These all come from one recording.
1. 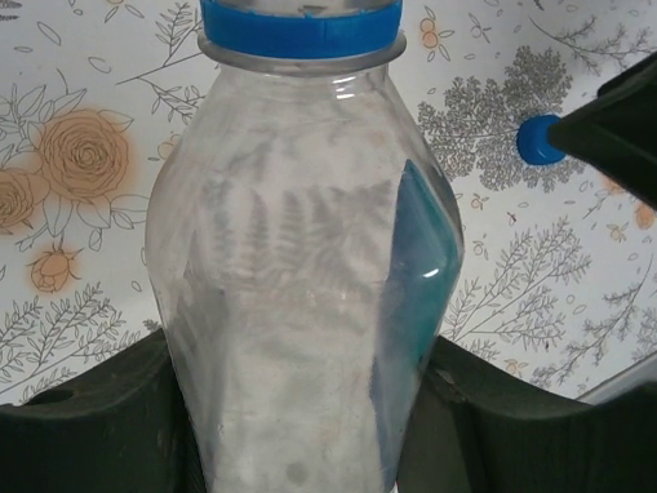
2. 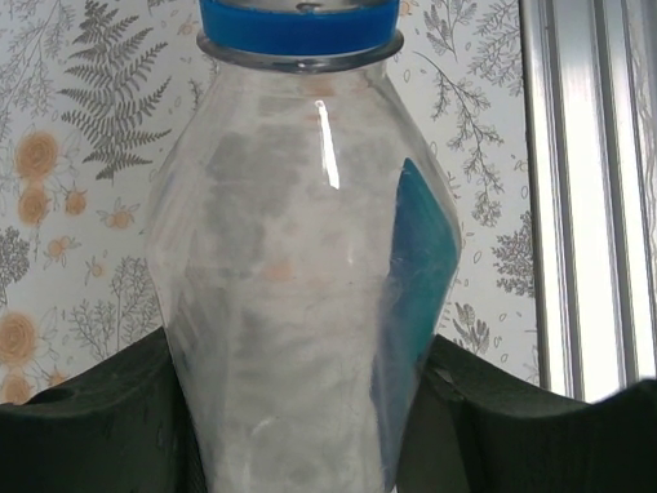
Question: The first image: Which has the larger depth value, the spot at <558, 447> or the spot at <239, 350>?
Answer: That would be the spot at <239, 350>.

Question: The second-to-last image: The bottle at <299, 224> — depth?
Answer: Estimated at 7.7 centimeters.

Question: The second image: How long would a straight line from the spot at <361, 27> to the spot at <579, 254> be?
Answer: It comes to 29.8 centimeters.

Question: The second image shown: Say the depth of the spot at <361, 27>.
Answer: Around 6.5 centimeters.

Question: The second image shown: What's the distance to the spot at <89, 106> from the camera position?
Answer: Depth: 39.1 centimeters.

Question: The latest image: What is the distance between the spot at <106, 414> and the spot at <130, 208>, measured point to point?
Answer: The distance is about 34.0 centimeters.

